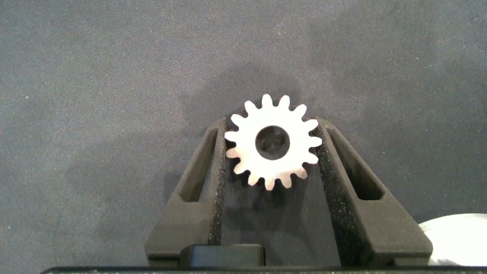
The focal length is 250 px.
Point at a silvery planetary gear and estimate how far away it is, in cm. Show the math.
Location: (269, 116)
Endpoints: (269, 95), (276, 179)
Apparent span = √((276 - 269)² + (179 - 95)²) = 84 px
Real span ≈ 3.5 cm
Distance = focal length × real span / apparent span = 250 × 3.5 / 84 = 10.4 cm
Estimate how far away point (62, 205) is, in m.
0.142
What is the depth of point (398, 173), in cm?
12.9
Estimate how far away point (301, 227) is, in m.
0.135
